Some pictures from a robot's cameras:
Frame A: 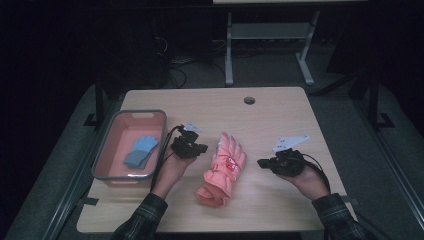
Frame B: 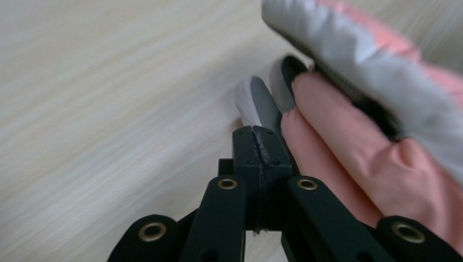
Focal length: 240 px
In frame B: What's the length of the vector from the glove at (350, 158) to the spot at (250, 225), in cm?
4.6
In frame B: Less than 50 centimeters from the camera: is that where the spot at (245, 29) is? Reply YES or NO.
YES.
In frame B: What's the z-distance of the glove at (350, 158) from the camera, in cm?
9.1
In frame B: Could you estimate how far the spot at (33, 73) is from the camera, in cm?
17.5
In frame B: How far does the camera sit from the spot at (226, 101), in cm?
18.7
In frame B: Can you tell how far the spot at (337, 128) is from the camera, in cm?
9.9
